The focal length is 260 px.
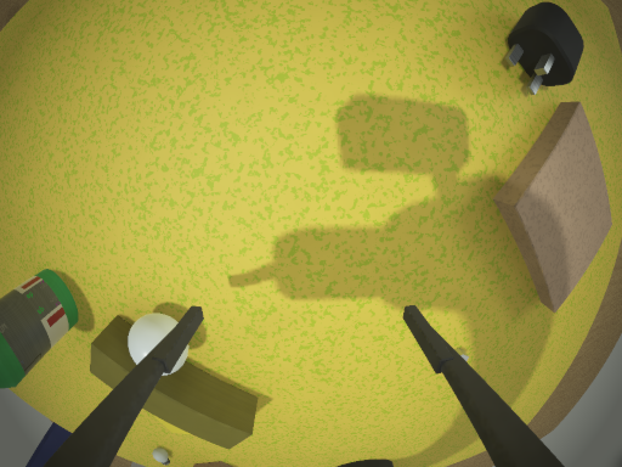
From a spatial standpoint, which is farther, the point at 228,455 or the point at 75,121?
the point at 228,455

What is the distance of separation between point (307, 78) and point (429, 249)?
0.111 meters

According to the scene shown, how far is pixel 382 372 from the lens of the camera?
0.538 ft

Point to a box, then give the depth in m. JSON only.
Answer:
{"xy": [558, 204], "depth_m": 0.106}

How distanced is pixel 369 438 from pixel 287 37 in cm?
33.0

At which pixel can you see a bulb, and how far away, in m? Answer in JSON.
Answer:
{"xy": [160, 455], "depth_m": 0.204}

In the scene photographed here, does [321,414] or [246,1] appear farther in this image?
[321,414]

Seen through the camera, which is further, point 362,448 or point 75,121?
point 362,448

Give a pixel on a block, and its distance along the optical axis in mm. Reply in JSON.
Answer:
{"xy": [179, 392], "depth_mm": 131}

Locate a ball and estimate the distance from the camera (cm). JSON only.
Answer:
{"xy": [151, 336], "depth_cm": 11.4}

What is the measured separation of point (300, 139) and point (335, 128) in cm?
1.8

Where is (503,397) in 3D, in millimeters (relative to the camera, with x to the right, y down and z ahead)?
(229, 194, 198)

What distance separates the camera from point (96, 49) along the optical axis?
8.9 cm

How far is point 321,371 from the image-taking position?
16.1 cm

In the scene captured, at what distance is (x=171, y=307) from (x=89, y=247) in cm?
7.5

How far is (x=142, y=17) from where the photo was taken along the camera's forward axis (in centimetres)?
8.7

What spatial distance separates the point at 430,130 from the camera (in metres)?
0.114

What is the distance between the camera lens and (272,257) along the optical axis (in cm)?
13.3

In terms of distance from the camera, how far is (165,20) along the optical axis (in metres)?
0.090

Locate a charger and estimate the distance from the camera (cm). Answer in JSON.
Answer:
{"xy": [532, 55], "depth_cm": 8.2}

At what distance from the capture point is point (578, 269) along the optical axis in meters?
0.122

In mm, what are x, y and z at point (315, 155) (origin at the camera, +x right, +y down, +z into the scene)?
(2, -37, 118)
